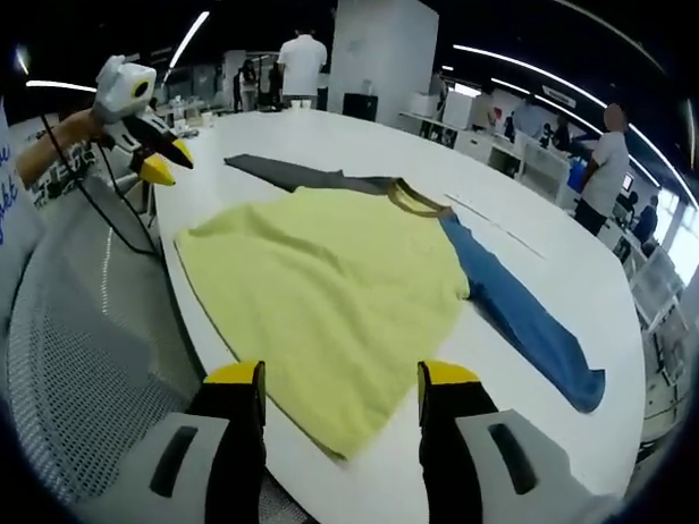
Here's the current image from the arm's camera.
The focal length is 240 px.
From pixel (511, 189) to the grey sleeve at (289, 170) it is 75.1cm.
From pixel (364, 182) to the blue sleeve at (528, 321) it is 41.2cm.
From pixel (395, 414) to pixel (236, 221) it is 33.3cm.
From pixel (396, 92) to pixel (440, 89) it is 106.9cm.
For the blue sleeve at (528, 321) versus the grey sleeve at (289, 170), the deeper object is the grey sleeve.
Between pixel (396, 92) and pixel (236, 221), the object deeper in the scene is pixel (396, 92).
